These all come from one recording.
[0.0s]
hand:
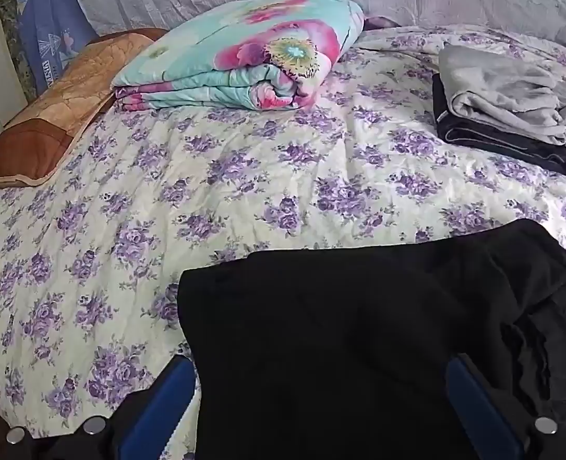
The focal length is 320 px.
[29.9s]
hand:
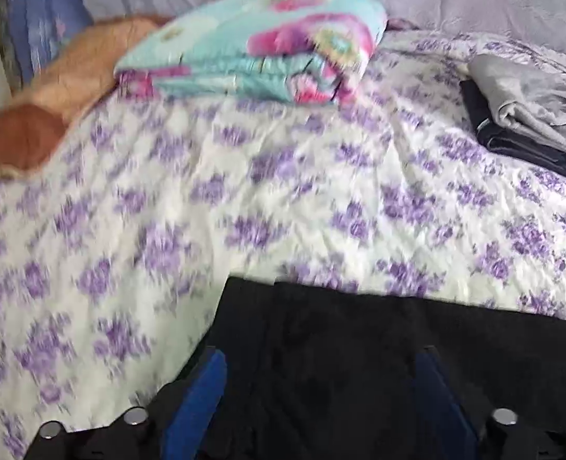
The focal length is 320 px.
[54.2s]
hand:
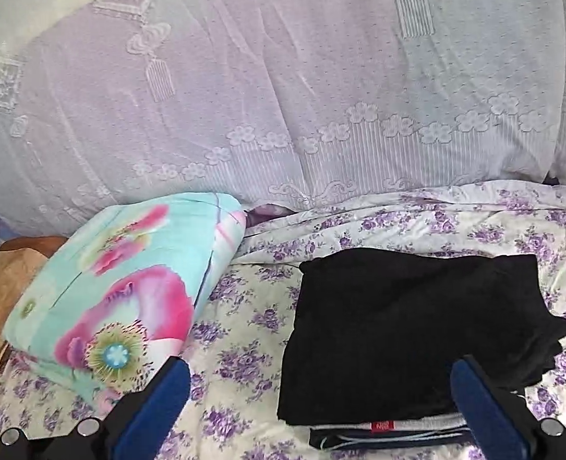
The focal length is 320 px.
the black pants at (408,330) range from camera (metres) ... 0.294
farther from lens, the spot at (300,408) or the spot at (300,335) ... spot at (300,335)
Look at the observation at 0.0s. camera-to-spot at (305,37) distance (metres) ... 0.483
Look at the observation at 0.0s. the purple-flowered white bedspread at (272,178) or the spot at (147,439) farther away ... purple-flowered white bedspread at (272,178)
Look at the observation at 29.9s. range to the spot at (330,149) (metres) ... 0.374
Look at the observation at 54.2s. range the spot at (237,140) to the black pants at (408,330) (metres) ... 0.435
